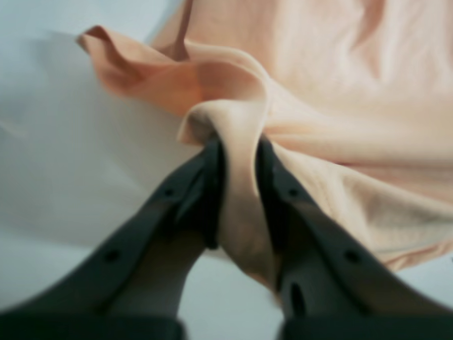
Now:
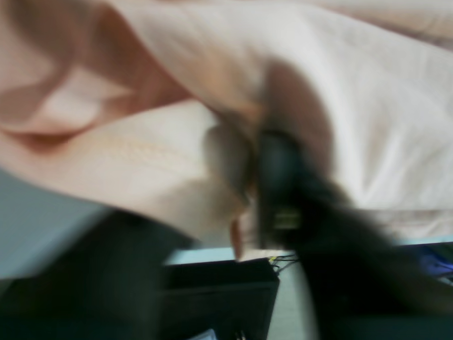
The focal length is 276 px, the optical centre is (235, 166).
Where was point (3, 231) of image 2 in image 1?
out of view
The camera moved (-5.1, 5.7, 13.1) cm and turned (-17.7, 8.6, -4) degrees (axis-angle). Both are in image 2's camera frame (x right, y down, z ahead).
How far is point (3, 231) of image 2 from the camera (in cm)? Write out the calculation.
Same point in image 1: out of view, so can't triangulate
Estimated depth ≈ 10.2 cm
